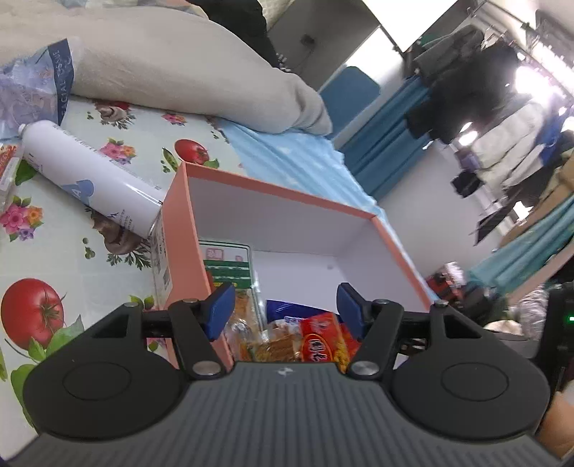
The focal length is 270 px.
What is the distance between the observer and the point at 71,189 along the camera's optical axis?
211 millimetres

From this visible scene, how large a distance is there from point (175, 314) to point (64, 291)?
18.8cm

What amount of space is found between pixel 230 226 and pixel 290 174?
33.1cm

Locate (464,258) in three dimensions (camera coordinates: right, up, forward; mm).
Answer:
(1474, -270, 1866)

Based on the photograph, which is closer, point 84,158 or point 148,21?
point 84,158

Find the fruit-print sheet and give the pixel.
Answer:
(54, 259)

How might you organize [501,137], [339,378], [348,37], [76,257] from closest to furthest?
1. [339,378]
2. [76,257]
3. [501,137]
4. [348,37]

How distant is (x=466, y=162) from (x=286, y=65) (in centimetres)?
151.9

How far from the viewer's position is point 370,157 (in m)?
2.333

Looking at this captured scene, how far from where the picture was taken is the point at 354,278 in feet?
1.501

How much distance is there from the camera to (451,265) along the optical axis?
1.609 metres

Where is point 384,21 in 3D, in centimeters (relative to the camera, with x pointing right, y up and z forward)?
(67.8, 141.6, 137.7)

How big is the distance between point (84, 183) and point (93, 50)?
11.46 inches

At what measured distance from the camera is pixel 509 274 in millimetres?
965

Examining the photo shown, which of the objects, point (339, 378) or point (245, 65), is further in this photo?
point (245, 65)

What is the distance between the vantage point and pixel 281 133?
76.8 centimetres

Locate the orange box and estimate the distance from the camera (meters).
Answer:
[187, 230], 0.181 meters

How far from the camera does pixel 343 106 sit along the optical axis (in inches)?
65.72

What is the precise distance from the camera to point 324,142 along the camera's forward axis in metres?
0.990
